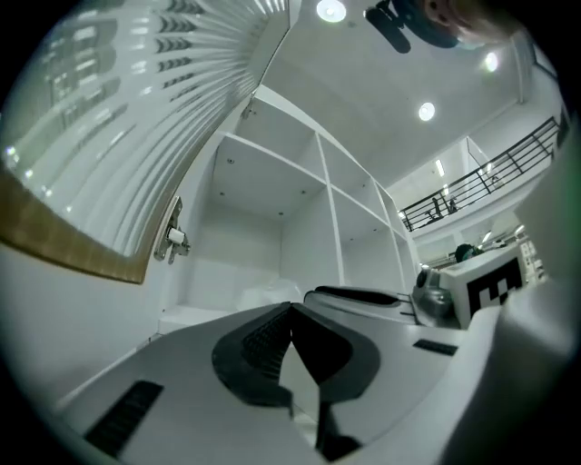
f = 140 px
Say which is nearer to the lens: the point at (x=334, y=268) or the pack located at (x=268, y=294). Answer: the point at (x=334, y=268)
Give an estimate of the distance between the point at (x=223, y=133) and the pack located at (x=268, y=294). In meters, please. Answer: around 0.431 m
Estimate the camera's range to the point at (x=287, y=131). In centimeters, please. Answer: around 48.5 cm
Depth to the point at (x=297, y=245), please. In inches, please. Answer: around 15.9 in
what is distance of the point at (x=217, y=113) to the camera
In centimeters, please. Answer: around 13.5 cm
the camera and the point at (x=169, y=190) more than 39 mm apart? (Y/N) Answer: Y
